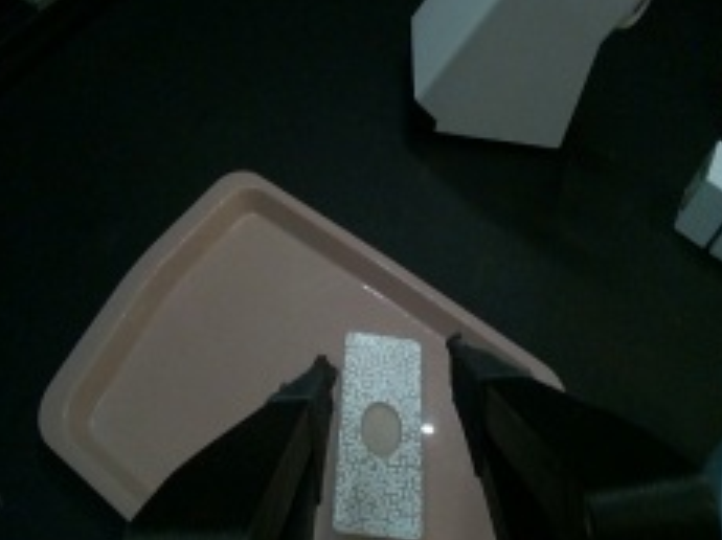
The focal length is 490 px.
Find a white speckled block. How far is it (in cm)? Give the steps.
Location: (384, 466)
Edge pixels: (337, 441), (422, 441)
Apparent size = 422 - 337 = 85 px
Real size ≈ 3.6 cm
Depth = focal length · real size / apparent size = 490 · 3.6 / 85 = 20.8 cm
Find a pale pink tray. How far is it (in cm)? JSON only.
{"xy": [205, 334], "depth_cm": 24.8}
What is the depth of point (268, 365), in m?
0.245
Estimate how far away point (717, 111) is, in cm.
38.4
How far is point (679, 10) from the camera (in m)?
0.445
